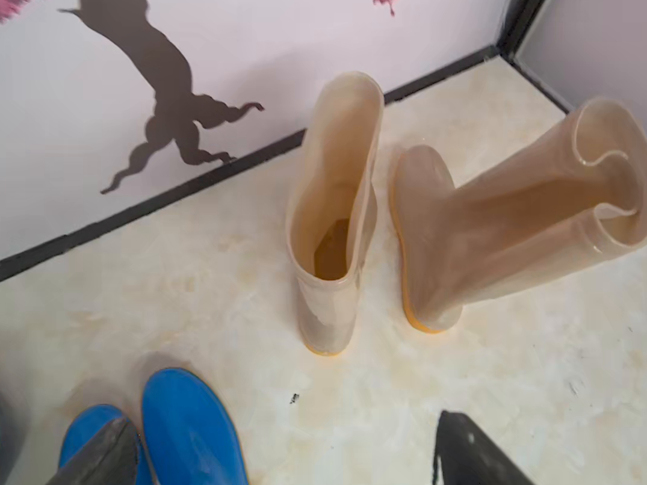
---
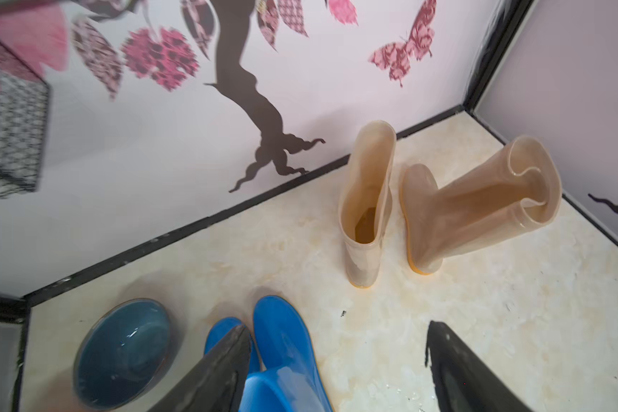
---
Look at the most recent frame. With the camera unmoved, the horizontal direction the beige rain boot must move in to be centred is left.
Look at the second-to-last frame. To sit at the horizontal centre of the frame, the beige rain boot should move left.
